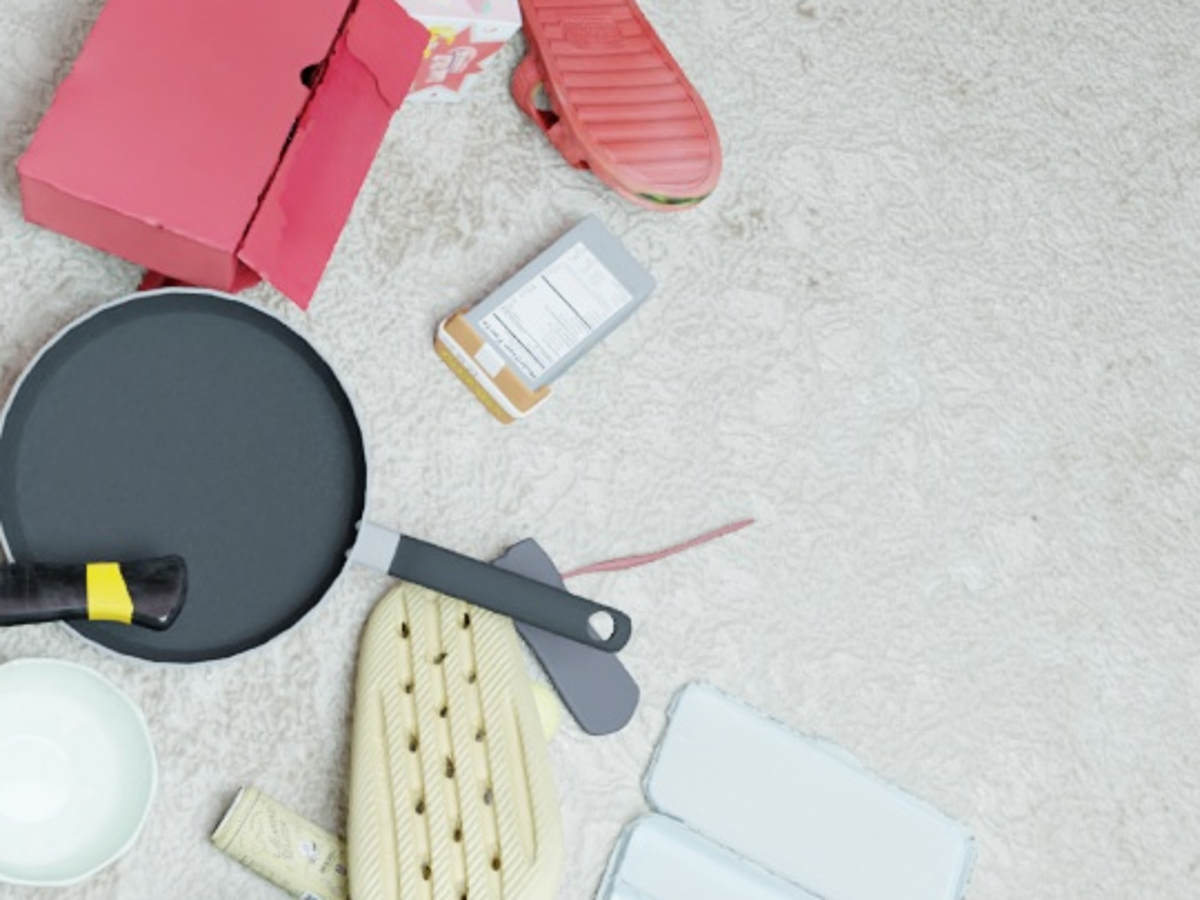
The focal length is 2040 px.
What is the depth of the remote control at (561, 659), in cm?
117.8
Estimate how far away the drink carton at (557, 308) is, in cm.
124.2
